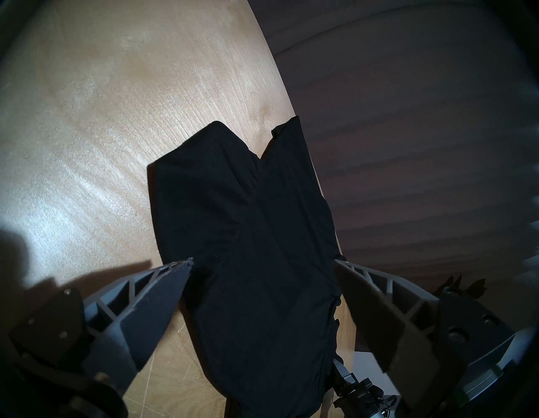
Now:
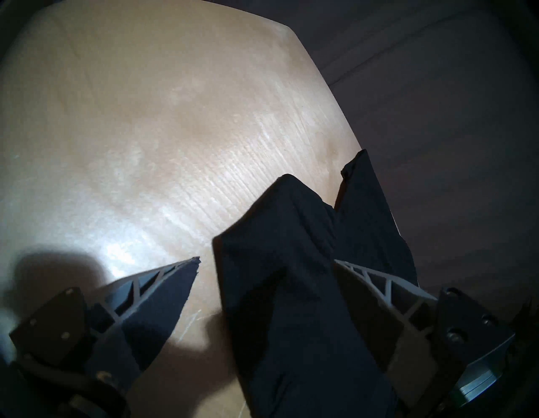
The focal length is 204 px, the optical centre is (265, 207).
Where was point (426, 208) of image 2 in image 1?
[352, 180]
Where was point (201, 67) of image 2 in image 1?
[151, 21]
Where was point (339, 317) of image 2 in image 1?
[257, 244]
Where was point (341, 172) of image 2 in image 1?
[272, 131]
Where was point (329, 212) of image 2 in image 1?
[254, 159]
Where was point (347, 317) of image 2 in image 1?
[264, 246]
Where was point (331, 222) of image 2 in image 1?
[254, 167]
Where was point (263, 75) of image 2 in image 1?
[206, 33]
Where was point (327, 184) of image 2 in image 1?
[257, 138]
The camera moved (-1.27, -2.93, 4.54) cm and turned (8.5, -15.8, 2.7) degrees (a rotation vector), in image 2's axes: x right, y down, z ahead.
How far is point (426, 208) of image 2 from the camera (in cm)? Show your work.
In image 1: (352, 180)
Lens distortion: too large to triangulate
Depth by eye ≈ 93.0 cm
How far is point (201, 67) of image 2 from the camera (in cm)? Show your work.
In image 1: (151, 21)
Lens distortion: too large to triangulate
Depth by eye ≈ 16.9 cm
